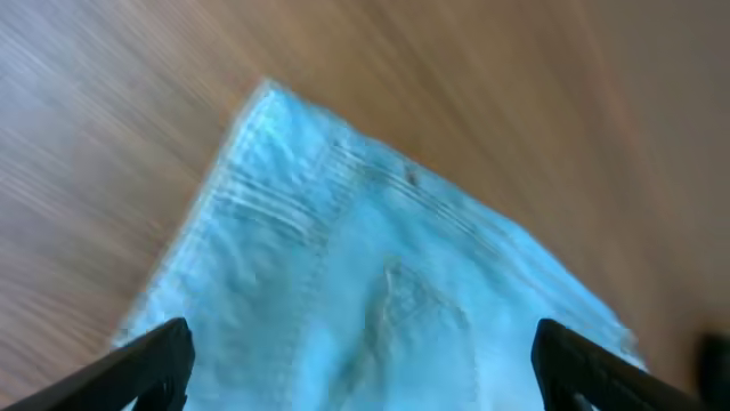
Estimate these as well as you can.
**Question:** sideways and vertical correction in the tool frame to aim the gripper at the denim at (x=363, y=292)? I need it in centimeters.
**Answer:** 0.2 centimeters to the left, 9.4 centimeters down.

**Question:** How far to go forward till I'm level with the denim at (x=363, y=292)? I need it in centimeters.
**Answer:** 13.3 centimeters.

